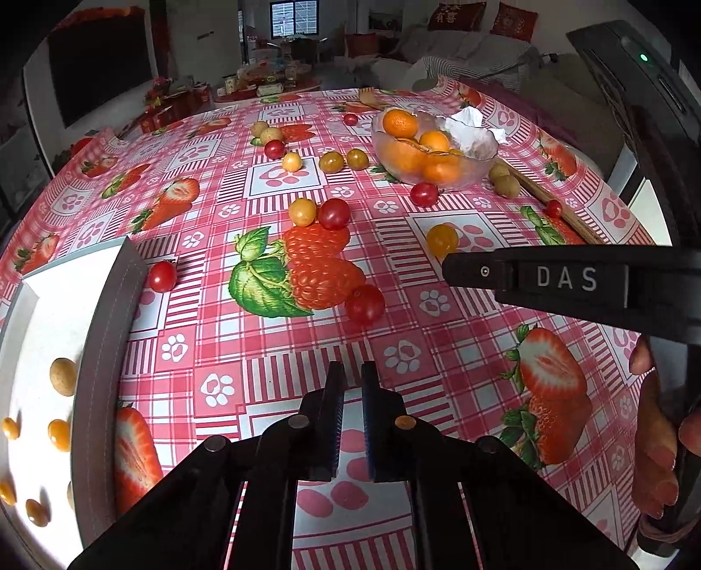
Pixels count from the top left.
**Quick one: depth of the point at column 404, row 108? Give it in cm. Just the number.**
39.1

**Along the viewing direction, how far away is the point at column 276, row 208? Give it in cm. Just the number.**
20.1

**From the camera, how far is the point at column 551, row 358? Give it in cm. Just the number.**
13.2

